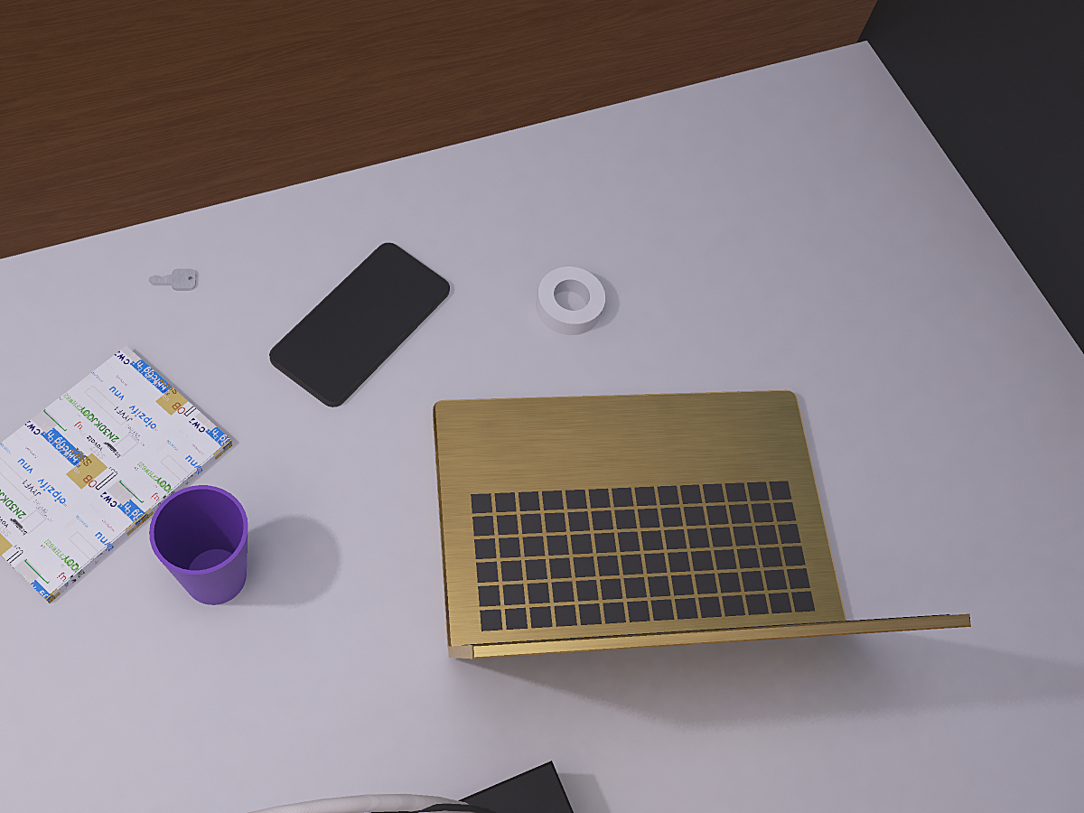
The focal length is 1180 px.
measured depth of the cup at pixel (202, 542):
879 millimetres
estimated 3D distance, the phone at pixel (359, 324) to the key at pixel (177, 279):
160 millimetres
camera depth of the book at pixel (97, 470):
903 millimetres
d(the cup at pixel (202, 542), the book at pixel (97, 470)):
105 millimetres
distance camera to the spot at (80, 484):
896 millimetres
the key at pixel (177, 279) distance from viewpoint:
997 millimetres
